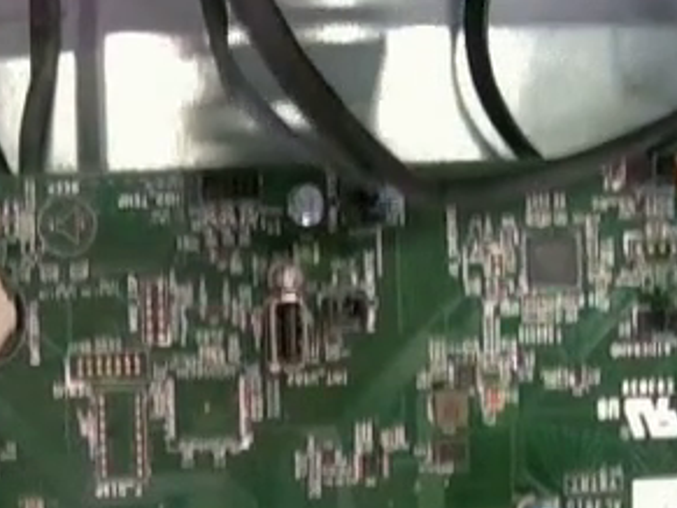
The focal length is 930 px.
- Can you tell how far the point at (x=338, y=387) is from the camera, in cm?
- About 19.6 centimeters.
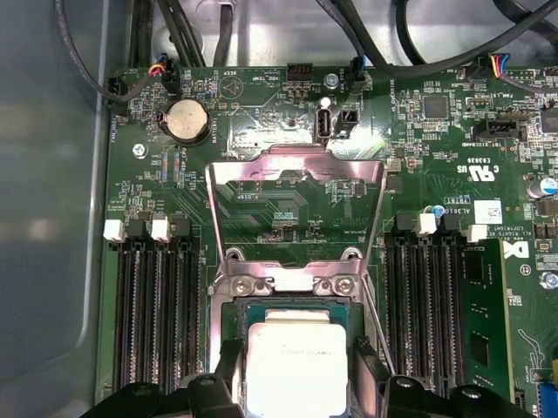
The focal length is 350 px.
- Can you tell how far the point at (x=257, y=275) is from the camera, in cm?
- About 15.7 centimeters.
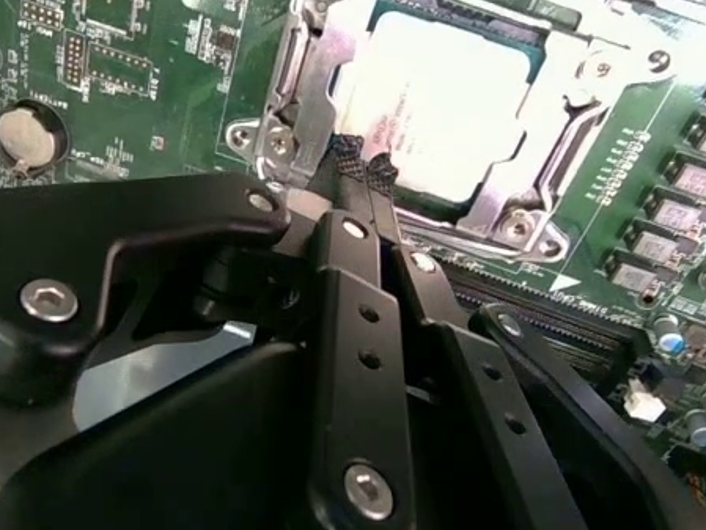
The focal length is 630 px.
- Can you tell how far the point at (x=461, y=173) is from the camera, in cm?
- About 16.6 centimeters.
